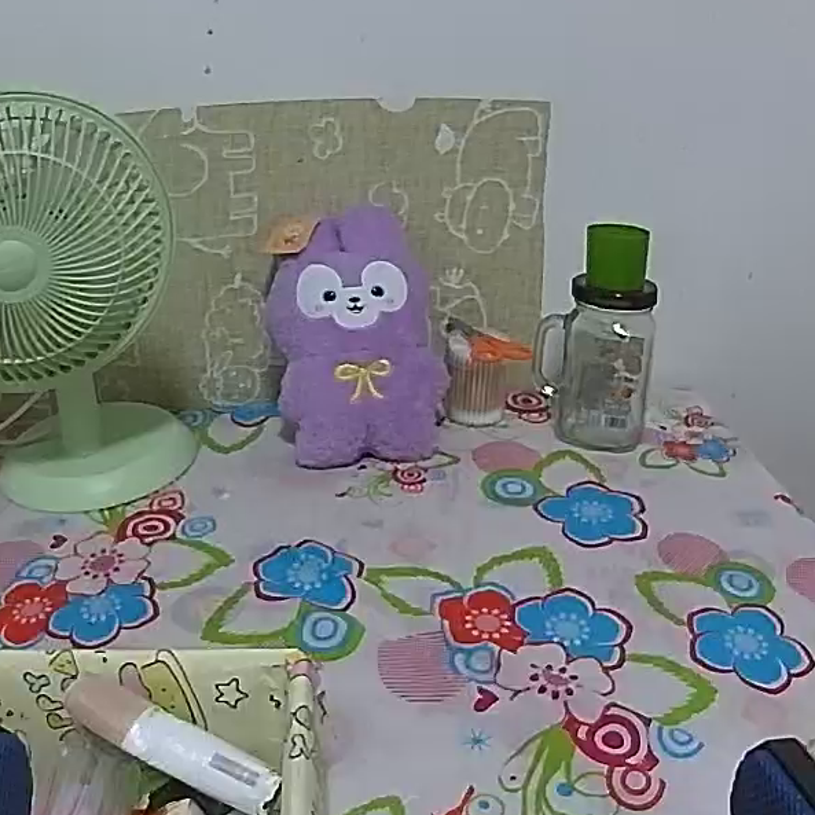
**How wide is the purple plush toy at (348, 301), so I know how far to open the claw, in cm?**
about 12.2cm

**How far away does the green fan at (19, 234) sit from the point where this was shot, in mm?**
about 494mm

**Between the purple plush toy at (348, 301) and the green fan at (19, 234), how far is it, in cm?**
about 27.9cm

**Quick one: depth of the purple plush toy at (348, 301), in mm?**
about 680mm

